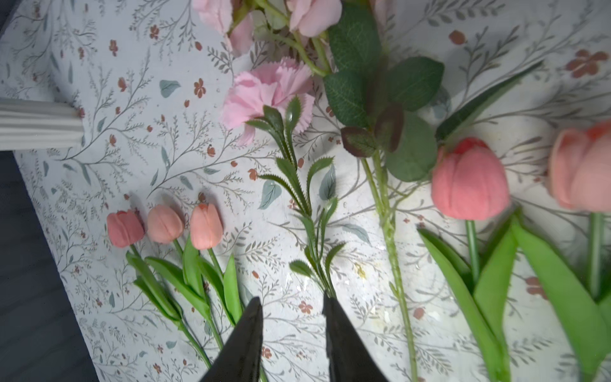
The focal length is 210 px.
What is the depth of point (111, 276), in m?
0.367
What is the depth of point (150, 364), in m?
0.367
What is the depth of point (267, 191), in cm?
21.3
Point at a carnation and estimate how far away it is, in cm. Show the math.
Location: (268, 93)
Opposite edges: (222, 111), (308, 91)
Size in the image = √((308 − 222)² + (111 − 91)²) = 88 px
Physical size ≈ 6.2 cm
Distance = focal length × physical size ÷ size in the image = 210 × 6.2 ÷ 88 = 14.8 cm
